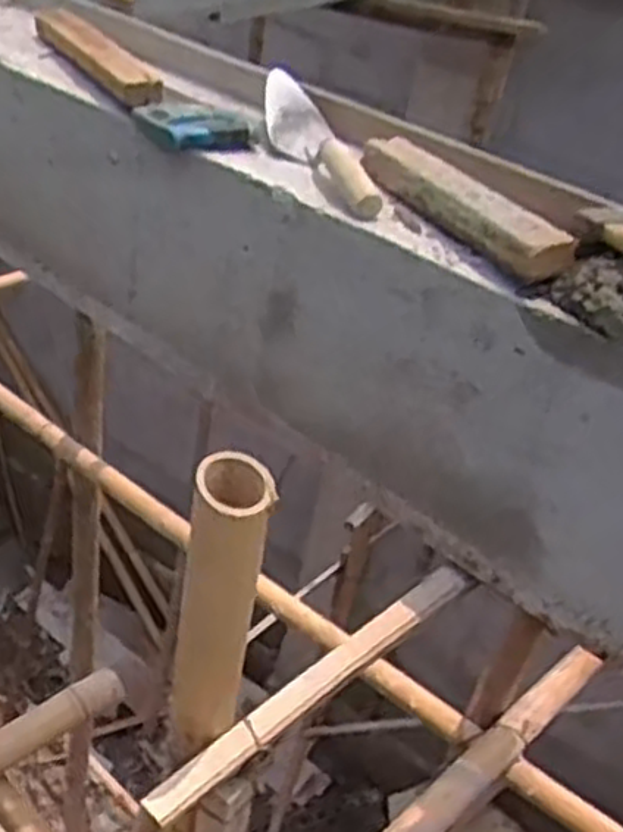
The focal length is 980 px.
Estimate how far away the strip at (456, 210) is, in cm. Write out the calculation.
Edges: (362, 150), (566, 269)
Physical span ≈ 26.3 cm
Span in pixels = √((566 − 362)² + (269 − 150)²) = 236 px
Depth = focal length × physical span / span in pixels = 980 × 26.3 / 236 = 109.2 cm
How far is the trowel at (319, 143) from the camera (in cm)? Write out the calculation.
Edges: (266, 76), (377, 218)
Physical span ≈ 22.2 cm
Span in pixels = √((377 − 266)² + (218 − 76)²) = 180 px
Depth = focal length × physical span / span in pixels = 980 × 22.2 / 180 = 120.9 cm
